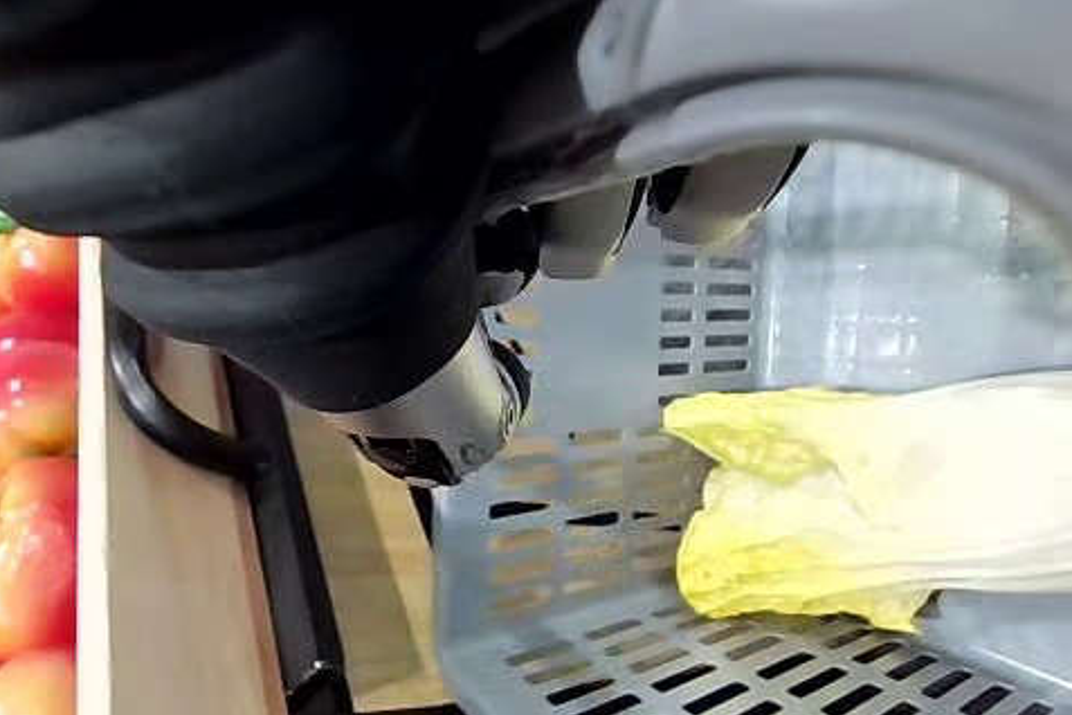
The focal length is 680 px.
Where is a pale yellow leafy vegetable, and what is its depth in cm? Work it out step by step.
Location: (931, 502)
Endpoints: (926, 391), (938, 593)
Size in pixels = √((938 − 926)² + (593 − 391)²) = 202 px
Real size ≈ 7.5 cm
Distance from the camera = focal length × real size / size in pixels = 680 × 7.5 / 202 = 25.2 cm
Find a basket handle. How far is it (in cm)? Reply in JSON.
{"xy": [884, 70], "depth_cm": 5.3}
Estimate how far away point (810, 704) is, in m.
0.239
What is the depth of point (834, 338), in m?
0.306
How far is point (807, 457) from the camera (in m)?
0.282
